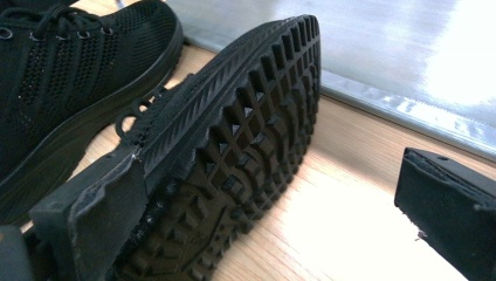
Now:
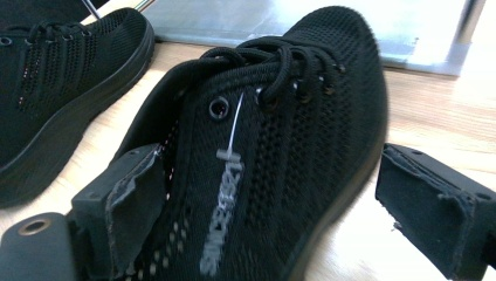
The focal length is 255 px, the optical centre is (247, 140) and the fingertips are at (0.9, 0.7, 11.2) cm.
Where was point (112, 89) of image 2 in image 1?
[128, 99]
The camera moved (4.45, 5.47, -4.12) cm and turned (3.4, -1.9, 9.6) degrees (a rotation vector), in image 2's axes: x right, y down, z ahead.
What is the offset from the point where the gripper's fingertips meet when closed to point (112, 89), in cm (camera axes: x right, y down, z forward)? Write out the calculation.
In image 1: (128, 99)
Lens distortion: small
Without the rotation = (128, 99) rotated by (-3.4, 1.9, -9.6) degrees = (135, 134)
Shift in y = 134 − 89 = 45 px
Pixels from centre = 134 − 140 = -6 px
Depth = (focal length × move down − pixels from centre × move ahead) / shift = (255 × 5.47 − (-6) × (-4.12)) / 45 = (1394.85 − 24.72) / 45 = 1370.13 / 45 = 30.4 cm
Right of the camera = (x − centre x) × depth / focal length = (112 − 247) × 30.4 / 255 = -16.1 cm
Down from the camera = (y − centre y) × depth / focal length = (89 − 140) × 30.4 / 255 = -6.1 cm
Offset = (right, down, depth) − fingertips = (-16.1, -6.1, 30.4) − (0.9, 0.7, 11.2) = (-17.0, -6.8, 19.2) cm
Is that point where the fingertips would close? no
